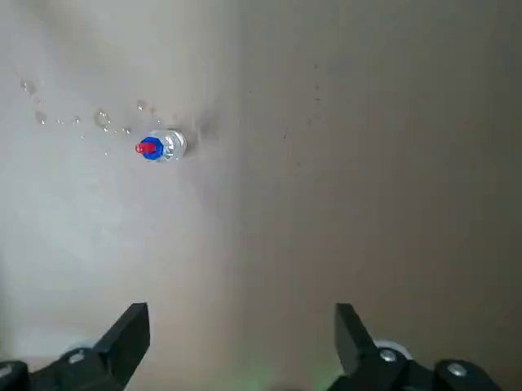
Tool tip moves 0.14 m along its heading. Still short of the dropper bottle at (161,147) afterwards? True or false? True
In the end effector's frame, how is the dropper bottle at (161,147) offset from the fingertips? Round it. 15 cm to the left, 9 cm up and 34 cm forward
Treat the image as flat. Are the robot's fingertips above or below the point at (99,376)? Above
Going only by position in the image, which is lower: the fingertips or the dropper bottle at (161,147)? The fingertips
